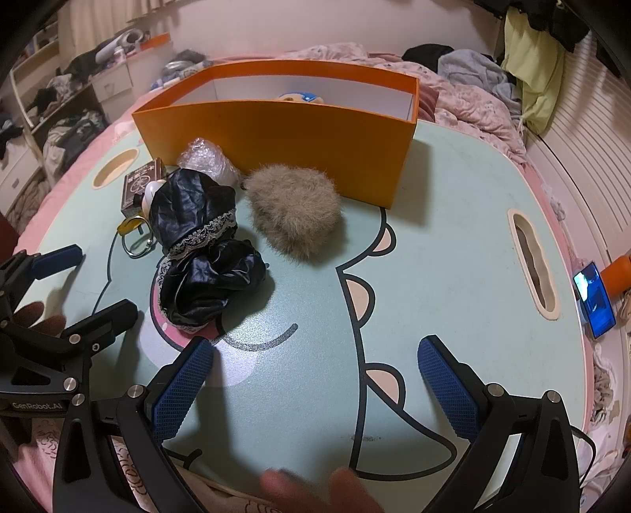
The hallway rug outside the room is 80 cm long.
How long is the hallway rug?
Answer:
The hallway rug is 80 cm long.
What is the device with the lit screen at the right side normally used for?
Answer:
Making calls and using apps
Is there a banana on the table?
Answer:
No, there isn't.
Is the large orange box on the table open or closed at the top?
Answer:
The orange box is open at the top.
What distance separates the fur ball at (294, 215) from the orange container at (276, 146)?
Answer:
2.3 inches
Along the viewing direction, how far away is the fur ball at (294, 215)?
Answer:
4.6 inches
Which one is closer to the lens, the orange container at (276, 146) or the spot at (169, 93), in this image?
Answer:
the orange container at (276, 146)
